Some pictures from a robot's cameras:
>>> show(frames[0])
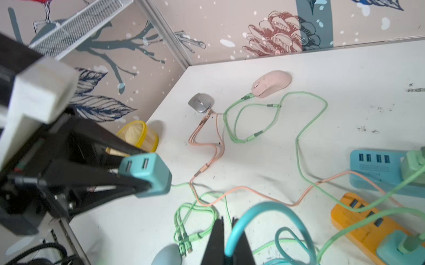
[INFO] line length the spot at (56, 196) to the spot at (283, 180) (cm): 32.4
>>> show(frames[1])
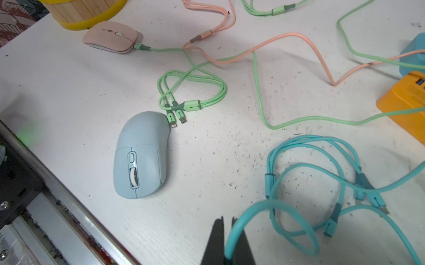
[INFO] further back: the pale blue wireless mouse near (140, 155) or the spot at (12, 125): spot at (12, 125)
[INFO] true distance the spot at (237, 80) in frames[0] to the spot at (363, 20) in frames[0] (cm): 36.6
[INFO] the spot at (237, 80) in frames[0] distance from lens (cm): 61.2
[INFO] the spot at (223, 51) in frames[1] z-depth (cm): 30.5
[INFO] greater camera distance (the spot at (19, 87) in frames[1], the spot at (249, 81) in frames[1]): spot at (19, 87) in frames[1]
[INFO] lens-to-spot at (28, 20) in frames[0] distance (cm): 54.0
